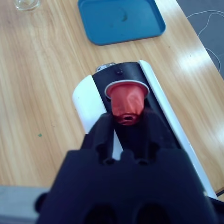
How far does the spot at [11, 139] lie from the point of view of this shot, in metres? 0.322 metres.
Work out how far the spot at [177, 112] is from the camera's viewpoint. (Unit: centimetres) Approximately 35.6 centimetres.
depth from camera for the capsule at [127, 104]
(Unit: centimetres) The camera is 10.4 centimetres from the capsule at [127, 104].
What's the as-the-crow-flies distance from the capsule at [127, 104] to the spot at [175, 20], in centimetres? Best guess: 48.4 centimetres.
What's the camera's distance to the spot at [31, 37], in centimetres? Roughly 39.4 centimetres.
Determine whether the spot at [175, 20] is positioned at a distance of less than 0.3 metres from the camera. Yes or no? No
